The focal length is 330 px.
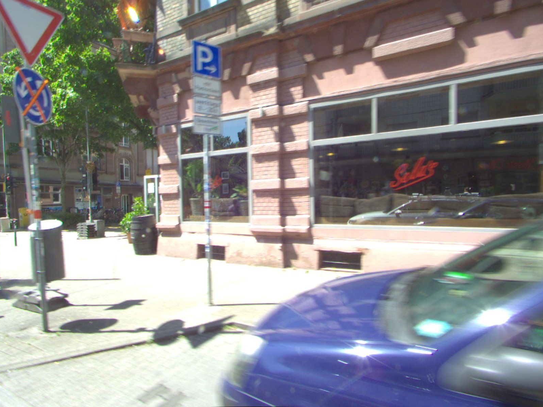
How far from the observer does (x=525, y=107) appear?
5395 millimetres

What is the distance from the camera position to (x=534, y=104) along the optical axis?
4.88m

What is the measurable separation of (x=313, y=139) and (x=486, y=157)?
591 cm

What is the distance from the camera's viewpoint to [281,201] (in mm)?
6726

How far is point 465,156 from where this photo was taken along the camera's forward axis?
990cm

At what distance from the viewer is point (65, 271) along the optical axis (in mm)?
6689

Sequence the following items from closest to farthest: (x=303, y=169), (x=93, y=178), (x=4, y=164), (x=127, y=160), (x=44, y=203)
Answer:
(x=303, y=169)
(x=93, y=178)
(x=4, y=164)
(x=44, y=203)
(x=127, y=160)

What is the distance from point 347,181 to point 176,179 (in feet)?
19.1

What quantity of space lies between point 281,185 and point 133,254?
442 cm

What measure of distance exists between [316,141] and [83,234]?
12.6 meters

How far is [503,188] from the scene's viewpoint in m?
7.34

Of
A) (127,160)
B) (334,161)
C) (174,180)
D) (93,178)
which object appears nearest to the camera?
(174,180)

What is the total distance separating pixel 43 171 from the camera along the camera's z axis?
84.8 feet

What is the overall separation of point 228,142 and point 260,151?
7059 mm

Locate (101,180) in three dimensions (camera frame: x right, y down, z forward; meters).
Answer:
(-15.90, -2.09, 30.33)

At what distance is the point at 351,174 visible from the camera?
11.4m

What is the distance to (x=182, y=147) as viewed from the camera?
8.24 meters

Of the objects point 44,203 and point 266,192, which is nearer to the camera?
point 266,192

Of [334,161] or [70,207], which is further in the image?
[70,207]

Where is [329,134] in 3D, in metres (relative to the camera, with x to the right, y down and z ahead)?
(1.87, -2.18, 11.06)

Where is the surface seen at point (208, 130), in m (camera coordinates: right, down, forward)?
(-0.86, -0.97, 4.56)

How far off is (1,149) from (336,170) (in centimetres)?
2503
